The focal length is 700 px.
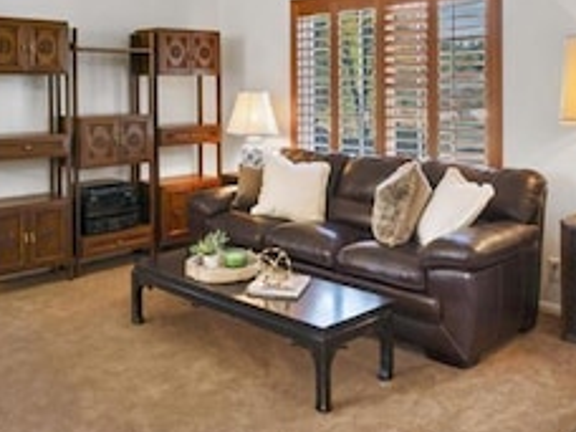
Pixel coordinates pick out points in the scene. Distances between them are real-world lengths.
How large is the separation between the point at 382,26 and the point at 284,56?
3.44 feet

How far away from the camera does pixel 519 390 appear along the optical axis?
3.37 metres

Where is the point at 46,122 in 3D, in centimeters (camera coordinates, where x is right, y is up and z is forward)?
(-184, 73, 525)

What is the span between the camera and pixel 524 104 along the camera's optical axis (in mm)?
4451

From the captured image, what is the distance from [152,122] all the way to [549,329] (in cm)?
321

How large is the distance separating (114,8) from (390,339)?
3.63 metres

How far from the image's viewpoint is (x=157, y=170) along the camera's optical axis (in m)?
5.66

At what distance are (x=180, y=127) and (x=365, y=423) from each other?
11.7 feet

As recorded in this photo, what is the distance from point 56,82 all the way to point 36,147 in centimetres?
62

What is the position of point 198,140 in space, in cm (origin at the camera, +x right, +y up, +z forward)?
(-77, 67, 594)

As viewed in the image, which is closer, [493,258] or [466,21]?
[493,258]

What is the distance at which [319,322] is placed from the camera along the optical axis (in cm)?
313

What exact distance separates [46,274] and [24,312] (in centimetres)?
82

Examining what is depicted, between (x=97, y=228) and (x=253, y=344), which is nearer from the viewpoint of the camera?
(x=253, y=344)

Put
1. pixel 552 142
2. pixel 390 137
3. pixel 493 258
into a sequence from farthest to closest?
pixel 390 137 > pixel 552 142 > pixel 493 258

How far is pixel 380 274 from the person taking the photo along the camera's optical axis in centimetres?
383

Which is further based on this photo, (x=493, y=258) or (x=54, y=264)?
(x=54, y=264)

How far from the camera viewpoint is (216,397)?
3.27 metres

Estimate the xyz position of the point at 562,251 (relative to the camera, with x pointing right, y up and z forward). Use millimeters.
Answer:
(1490, -168, 3898)

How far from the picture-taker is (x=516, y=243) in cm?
384

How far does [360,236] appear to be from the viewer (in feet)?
14.6

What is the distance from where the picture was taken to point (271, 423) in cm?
304

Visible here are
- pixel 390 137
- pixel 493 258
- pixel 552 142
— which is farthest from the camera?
pixel 390 137
